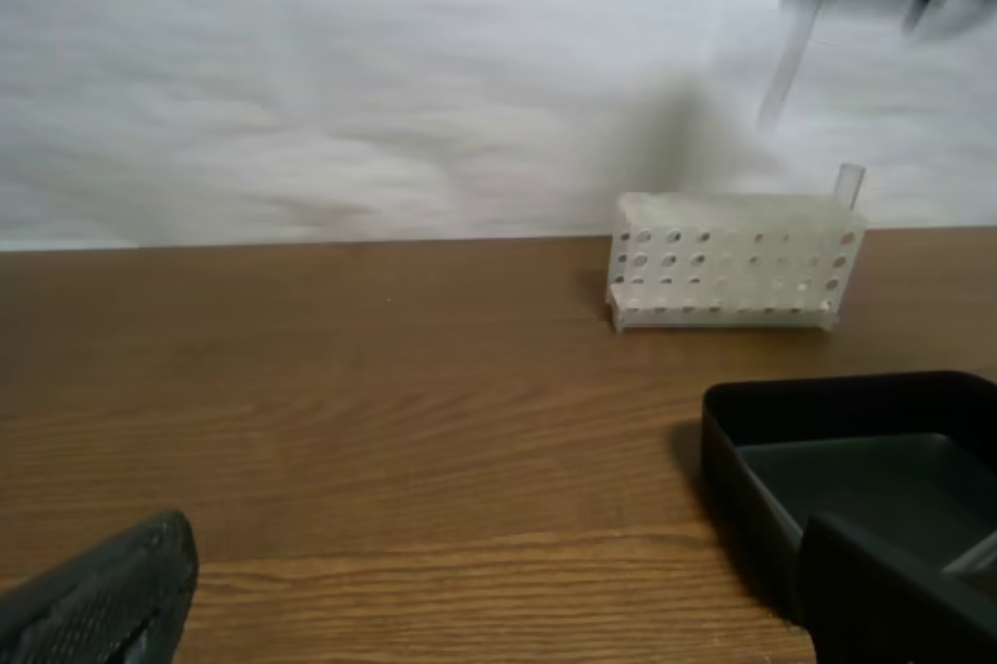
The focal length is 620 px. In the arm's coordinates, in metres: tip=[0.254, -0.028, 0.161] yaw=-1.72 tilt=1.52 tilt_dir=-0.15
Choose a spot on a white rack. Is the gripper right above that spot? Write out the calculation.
White rack: pixel (733, 259)
Going straight down, the gripper lands: below the image
Error right in the image ≈ 0.172 m
Error up in the image ≈ 0.364 m
Image right, in the arm's axes = (cos(yaw), sin(yaw)) = (cos(-1.72), sin(-1.72)) = (-0.149, -0.989)
Image up, in the arm's axes = (-sin(yaw), cos(yaw)) = (0.989, -0.149)
Move = error right × image right + error up × image up = 0.172 × (-0.149, -0.989) + 0.364 × (0.989, -0.149) = (0.334, -0.224) m
Target = tip + move = (0.254, -0.028) + (0.334, -0.224) = (0.588, -0.252) m
Distance to move = √(0.334² + (-0.224)²) = 0.402 m
Lined up (within 0.02 m)? 0.402 ≥ 0.02, so no
